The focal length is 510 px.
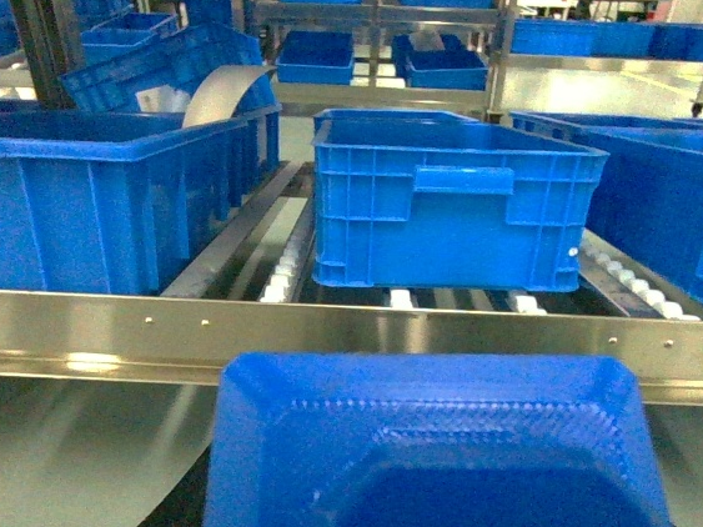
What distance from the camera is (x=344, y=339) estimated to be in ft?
1.650

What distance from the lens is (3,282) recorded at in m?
0.518

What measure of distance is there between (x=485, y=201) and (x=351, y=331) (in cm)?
20.5

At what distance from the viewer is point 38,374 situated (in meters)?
0.509

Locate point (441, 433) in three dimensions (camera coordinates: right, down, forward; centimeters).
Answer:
(1.2, 2.3, 6.6)

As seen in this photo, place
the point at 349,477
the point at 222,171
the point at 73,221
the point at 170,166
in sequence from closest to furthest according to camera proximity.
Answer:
the point at 349,477
the point at 73,221
the point at 170,166
the point at 222,171

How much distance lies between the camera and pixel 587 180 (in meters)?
0.544

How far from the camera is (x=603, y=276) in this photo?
1.988 ft

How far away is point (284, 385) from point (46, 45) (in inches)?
51.22

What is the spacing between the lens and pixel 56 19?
109.9cm

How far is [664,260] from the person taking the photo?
0.654 m

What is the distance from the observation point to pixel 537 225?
0.561m

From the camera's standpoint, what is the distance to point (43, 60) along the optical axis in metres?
1.105

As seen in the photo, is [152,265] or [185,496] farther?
[152,265]

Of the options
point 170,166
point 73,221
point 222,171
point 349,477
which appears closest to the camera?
point 349,477

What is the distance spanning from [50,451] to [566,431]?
0.942 m

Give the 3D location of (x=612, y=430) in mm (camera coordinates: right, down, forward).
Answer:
(36, 23, 68)

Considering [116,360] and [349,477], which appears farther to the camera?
[116,360]

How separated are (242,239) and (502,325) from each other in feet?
1.243

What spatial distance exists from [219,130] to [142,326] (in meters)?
0.341

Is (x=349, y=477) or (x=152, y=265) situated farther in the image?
(x=152, y=265)

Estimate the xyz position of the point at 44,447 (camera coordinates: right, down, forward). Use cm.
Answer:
(-50.1, 30.1, 80.7)

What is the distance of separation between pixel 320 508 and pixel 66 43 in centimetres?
134.1
